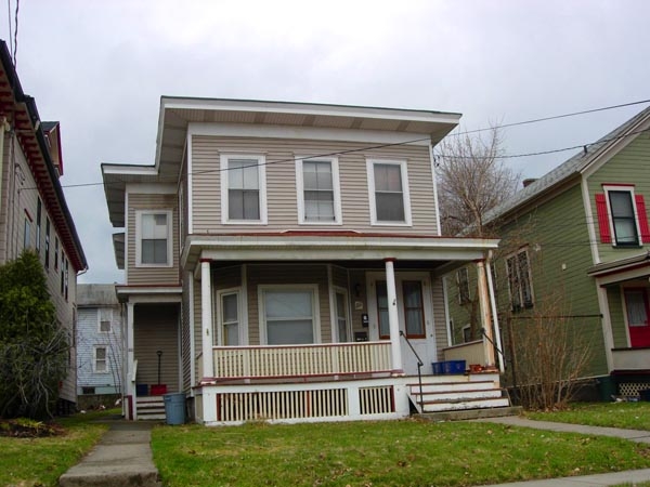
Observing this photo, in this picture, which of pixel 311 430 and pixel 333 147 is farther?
pixel 333 147

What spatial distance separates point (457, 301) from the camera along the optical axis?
2642 centimetres

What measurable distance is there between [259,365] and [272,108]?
232 inches

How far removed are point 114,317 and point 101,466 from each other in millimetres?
35800

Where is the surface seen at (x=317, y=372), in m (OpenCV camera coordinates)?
(-0.14, 2.55, 13.93)

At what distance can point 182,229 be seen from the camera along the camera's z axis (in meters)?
17.9

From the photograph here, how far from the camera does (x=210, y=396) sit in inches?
520

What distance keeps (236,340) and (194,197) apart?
132 inches

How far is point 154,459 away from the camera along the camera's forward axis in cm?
852

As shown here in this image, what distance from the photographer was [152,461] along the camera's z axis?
8.37m

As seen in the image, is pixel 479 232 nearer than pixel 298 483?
No

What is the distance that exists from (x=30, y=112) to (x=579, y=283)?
14548 millimetres

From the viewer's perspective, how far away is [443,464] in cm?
787

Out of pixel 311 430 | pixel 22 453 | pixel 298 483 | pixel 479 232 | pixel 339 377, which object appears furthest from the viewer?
pixel 479 232

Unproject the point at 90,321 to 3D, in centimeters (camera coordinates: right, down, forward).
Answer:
(-1399, 468, 4212)

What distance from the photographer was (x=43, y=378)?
39.1 feet

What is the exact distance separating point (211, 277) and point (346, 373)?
3.90 m

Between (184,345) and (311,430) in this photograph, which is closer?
(311,430)

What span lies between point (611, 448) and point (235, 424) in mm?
6754

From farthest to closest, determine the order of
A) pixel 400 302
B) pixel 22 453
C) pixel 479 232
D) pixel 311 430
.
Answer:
pixel 479 232
pixel 400 302
pixel 311 430
pixel 22 453

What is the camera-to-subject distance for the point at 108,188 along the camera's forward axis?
65.5 ft

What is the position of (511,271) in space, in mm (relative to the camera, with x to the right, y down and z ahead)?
(6003, 887, 22688)

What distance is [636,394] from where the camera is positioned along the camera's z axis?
17500 mm
